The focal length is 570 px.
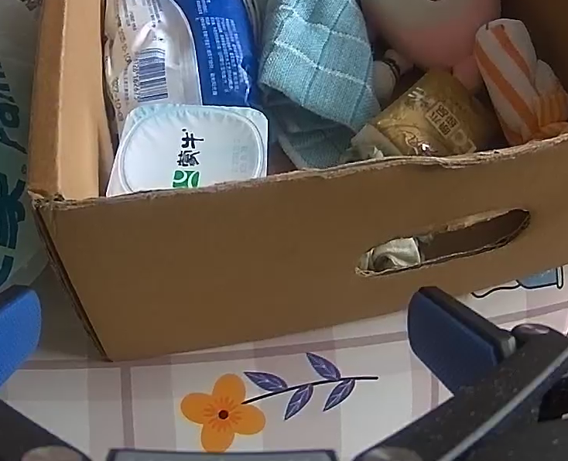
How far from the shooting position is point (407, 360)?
0.268m

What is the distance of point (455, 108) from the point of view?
0.308 metres

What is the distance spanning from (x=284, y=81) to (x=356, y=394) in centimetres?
16.4

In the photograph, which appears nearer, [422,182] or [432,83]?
[422,182]

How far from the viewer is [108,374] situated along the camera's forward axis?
24.7 cm

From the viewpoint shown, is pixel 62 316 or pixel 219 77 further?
pixel 219 77

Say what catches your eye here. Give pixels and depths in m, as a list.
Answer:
- cardboard box (276,257): 0.203 m

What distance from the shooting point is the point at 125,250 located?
17.9 centimetres

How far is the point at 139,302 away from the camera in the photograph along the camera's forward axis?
0.684 feet

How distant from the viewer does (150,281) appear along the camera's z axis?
7.79 inches

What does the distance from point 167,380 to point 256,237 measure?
99 mm

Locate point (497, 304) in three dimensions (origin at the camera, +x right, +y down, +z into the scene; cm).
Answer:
(11.4, 4.1, 29.4)

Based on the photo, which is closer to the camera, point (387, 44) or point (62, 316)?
point (62, 316)

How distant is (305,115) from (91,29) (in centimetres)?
12.6

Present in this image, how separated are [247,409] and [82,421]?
0.239 feet

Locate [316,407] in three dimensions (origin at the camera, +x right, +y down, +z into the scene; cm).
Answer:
(1.6, 8.0, 25.5)

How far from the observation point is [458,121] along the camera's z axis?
12.03 inches

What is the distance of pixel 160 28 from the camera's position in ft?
1.007
